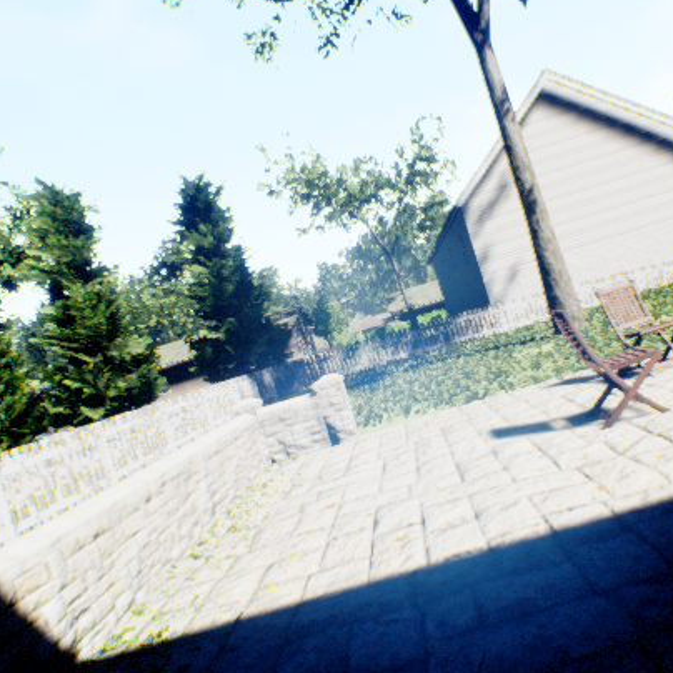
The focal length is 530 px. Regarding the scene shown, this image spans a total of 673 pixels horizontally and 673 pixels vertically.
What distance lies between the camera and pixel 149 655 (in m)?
3.24

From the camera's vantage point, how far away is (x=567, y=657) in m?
2.04

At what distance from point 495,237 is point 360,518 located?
2101 centimetres

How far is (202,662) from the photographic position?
2.96 metres

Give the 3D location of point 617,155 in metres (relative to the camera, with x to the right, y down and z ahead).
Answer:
(12.45, -8.00, 22.66)

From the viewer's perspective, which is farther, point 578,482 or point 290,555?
point 290,555

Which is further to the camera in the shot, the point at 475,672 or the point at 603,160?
the point at 603,160

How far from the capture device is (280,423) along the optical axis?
8.21 meters

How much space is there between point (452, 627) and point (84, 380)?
26.9 meters

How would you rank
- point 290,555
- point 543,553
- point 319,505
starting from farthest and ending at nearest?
point 319,505 → point 290,555 → point 543,553

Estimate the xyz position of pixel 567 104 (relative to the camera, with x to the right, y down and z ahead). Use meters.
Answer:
(10.30, -10.33, 22.87)

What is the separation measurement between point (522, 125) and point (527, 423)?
21.2m

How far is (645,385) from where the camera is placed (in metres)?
5.74

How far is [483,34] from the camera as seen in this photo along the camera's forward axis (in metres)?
14.2

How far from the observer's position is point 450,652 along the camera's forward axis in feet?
7.60

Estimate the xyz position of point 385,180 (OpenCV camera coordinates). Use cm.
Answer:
(431, -1330, 4504)

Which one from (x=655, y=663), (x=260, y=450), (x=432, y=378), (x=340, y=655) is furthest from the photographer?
(x=432, y=378)

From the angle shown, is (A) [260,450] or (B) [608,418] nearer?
(B) [608,418]

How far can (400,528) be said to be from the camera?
12.8 ft

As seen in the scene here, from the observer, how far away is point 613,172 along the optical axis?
22.7 m

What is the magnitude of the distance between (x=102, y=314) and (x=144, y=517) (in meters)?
24.7

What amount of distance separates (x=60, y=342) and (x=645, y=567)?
94.5 feet

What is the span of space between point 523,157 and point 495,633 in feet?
45.0
